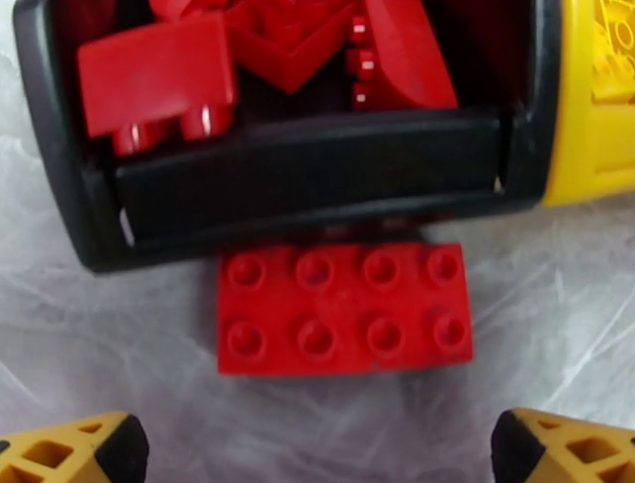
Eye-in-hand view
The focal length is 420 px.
Prompt: How far would I have to move to get from the black bin near column 314, row 171 to the spot at column 231, row 304 in a straight line in mm? Digits only.
Response: 37

Prompt: What's the 3D distance the spot at column 510, row 286 to the spot at column 260, row 474 in mm? Digits only.
Response: 95

Prompt: Of the spot at column 210, row 297 and the black bin near column 314, row 171, which lies nearer to the camera?
Response: black bin near column 314, row 171

Prompt: Which is further into the scene, the spot at column 214, row 119 or the spot at column 510, row 286?
Response: spot at column 510, row 286

Prompt: Quick one: depth of the spot at column 231, row 304 in mm? Digits only.
Response: 98

Prompt: What depth does the camera see the spot at column 260, row 474 at in mm? Digits only.
Response: 102

Prompt: What's the distance to the spot at column 161, row 199 from the camera position in mm? Digits only.
Response: 85

